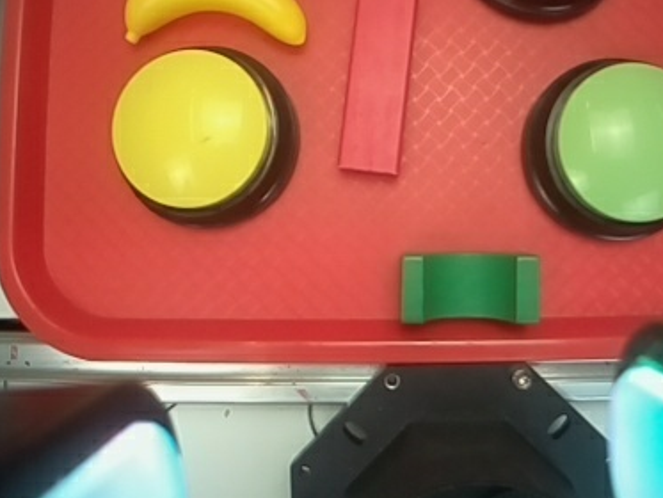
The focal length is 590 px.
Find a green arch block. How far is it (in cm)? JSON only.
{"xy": [471, 290], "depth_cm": 26.5}
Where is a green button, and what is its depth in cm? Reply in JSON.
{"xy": [628, 143], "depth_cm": 25.7}
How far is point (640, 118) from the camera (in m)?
0.257
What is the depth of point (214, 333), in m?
0.274
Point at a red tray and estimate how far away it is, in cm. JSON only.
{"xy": [77, 287], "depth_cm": 27.9}
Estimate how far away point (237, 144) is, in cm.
24.9
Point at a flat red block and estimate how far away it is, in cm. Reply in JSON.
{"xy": [379, 79], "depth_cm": 27.9}
